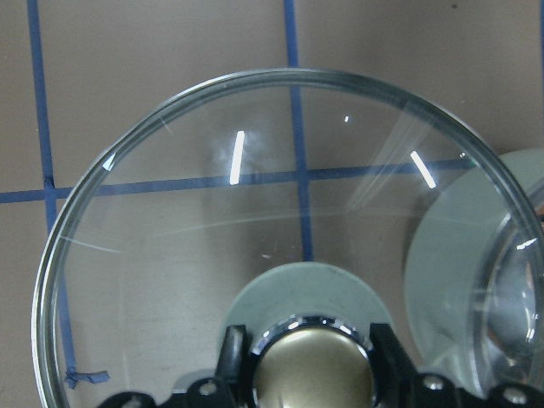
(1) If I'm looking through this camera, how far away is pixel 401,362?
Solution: 125 mm.
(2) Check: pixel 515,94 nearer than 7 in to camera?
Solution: No.
